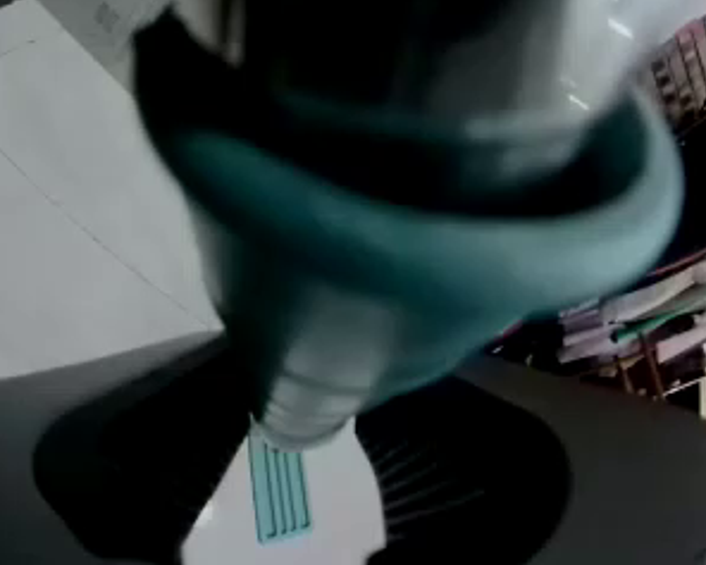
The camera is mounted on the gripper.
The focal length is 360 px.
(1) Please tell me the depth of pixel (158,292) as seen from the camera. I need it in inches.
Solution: roughly 23.6 in
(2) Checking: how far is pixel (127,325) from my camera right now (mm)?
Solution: roughly 530 mm
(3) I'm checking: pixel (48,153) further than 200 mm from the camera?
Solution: yes
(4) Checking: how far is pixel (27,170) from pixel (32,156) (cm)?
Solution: roughly 3.6 cm
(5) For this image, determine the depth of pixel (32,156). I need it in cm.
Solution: roughly 46.4 cm
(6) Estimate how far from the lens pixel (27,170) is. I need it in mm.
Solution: roughly 452 mm
